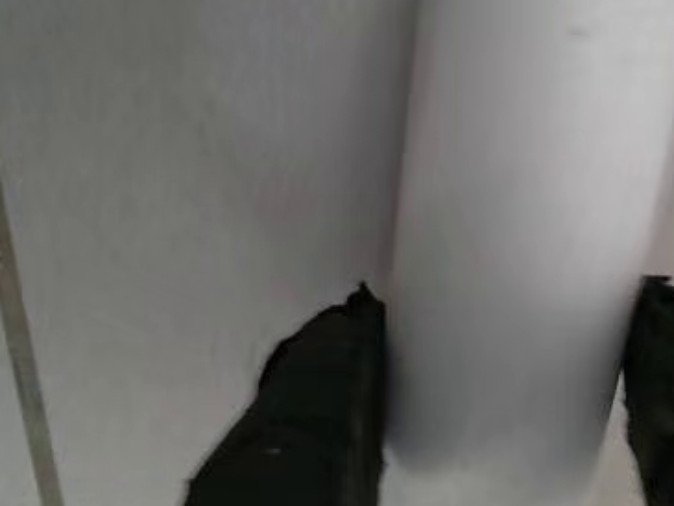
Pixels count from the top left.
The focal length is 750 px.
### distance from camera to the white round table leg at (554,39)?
It's 0.072 m away.

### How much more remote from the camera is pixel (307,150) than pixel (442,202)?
0.021 m behind.

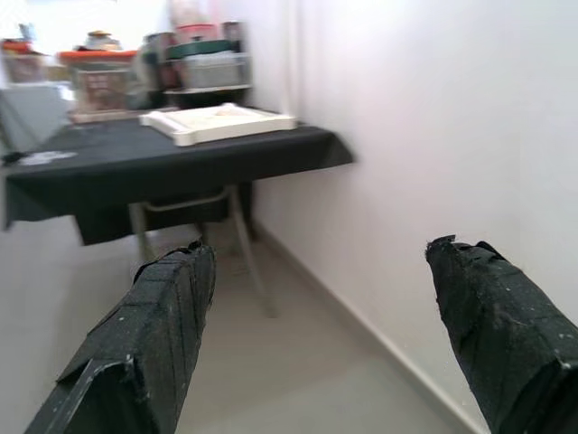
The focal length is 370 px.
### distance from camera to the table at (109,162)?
It's 0.892 m away.

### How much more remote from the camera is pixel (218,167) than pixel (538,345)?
0.880 m behind.

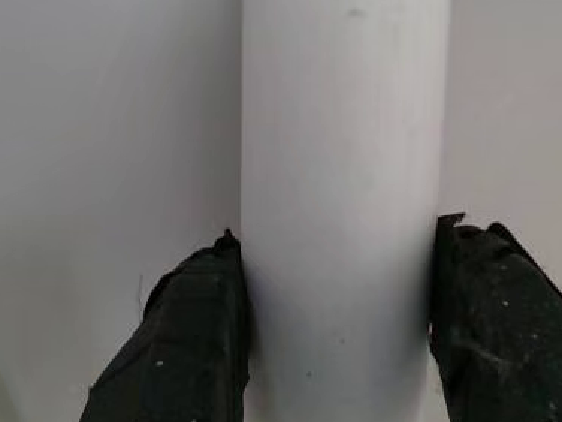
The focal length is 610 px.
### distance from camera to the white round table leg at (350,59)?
It's 0.075 m away.

